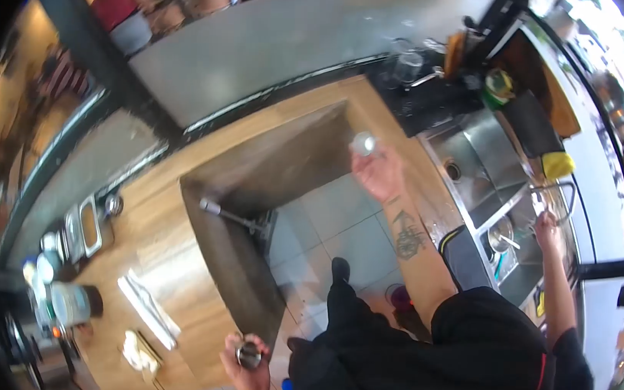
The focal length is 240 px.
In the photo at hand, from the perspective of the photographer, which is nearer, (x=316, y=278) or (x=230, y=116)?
(x=230, y=116)

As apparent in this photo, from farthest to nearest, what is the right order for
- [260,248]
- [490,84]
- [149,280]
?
1. [260,248]
2. [490,84]
3. [149,280]

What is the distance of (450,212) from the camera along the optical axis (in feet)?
2.024

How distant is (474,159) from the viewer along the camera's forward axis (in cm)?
85.7

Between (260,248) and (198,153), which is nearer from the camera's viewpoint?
(198,153)

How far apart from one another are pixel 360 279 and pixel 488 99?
49.87 inches

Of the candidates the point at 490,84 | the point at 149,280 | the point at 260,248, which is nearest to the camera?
the point at 149,280

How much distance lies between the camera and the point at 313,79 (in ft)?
2.202

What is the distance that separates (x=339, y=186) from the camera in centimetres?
157.5

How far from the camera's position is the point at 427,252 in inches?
16.30

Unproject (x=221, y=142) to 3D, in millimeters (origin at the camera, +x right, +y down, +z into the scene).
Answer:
(-268, -155, 652)

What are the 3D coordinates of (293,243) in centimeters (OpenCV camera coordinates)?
(-12.2, 30.9, 148.8)

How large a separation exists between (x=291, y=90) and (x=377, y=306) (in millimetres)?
1350

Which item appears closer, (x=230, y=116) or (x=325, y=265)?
(x=230, y=116)

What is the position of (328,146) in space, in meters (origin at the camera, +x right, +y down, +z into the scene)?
(0.068, -0.201, 0.965)

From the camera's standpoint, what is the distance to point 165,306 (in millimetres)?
542

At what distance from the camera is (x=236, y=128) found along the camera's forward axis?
0.664 metres

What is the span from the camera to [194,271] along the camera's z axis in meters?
0.569

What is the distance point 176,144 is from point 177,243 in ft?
0.948

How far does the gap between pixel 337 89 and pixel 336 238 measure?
1.031 m

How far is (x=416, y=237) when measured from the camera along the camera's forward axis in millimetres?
447

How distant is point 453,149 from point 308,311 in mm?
1244

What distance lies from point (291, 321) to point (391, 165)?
125.2cm
